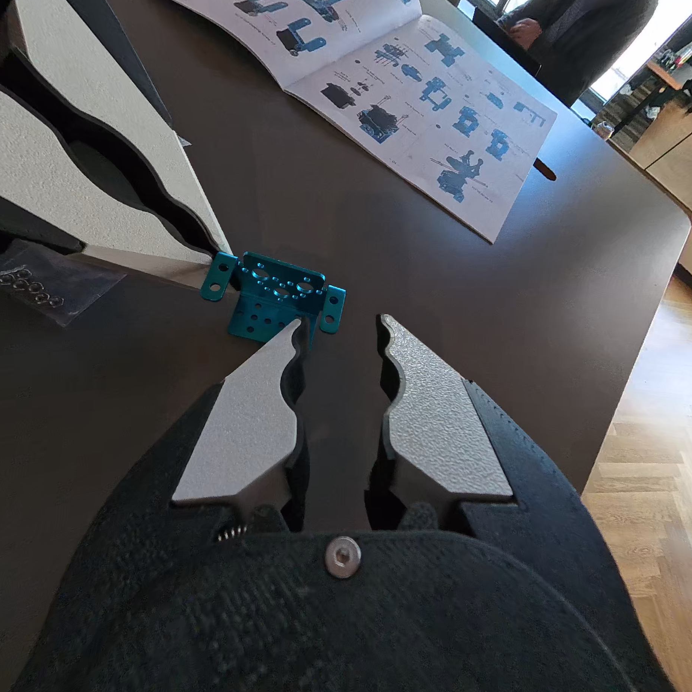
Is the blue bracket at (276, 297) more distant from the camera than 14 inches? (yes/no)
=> no
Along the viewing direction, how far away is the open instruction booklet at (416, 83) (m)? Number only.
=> 0.307
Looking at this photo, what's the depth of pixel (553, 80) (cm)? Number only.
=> 135.3
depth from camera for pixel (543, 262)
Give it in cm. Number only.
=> 25.7
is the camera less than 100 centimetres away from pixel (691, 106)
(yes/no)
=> no
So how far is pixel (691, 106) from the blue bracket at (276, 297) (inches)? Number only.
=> 142.9
